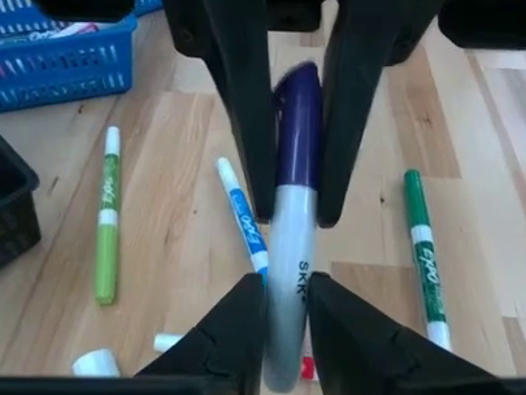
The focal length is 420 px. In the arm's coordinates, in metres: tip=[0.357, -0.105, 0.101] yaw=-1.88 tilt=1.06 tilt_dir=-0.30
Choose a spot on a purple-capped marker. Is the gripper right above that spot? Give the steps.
Purple-capped marker: pixel (287, 229)
Where the gripper would land: (288, 294)
Gap right in the image: about 0.000 m
Gap up in the image: about 0.009 m
Image right, in the arm's axes = (cos(yaw), sin(yaw)) = (cos(-1.88), sin(-1.88)) = (-0.304, -0.953)
Image up, in the arm's axes = (-sin(yaw), cos(yaw)) = (0.953, -0.304)
Move = gap right * image right + gap up * image up = 0.000 * (-0.304, -0.953) + 0.009 * (0.953, -0.304) = (0.009, -0.003) m
Goal = tip + move = (0.357, -0.105) + (0.009, -0.003) = (0.366, -0.108) m
Distance to move = sqrt(0.009^2 + (-0.003)^2) = 0.009 m
Lined up (within 0.02 m)? 0.009 < 0.02, so yes
